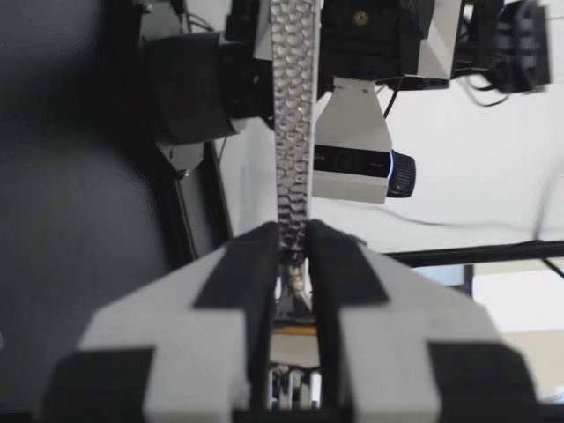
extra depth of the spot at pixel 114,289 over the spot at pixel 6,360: 0.149 meters.
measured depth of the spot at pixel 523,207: 0.963 meters.
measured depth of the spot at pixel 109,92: 0.554 meters.
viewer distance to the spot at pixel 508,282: 2.166 meters.
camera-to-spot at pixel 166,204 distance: 0.664 meters.
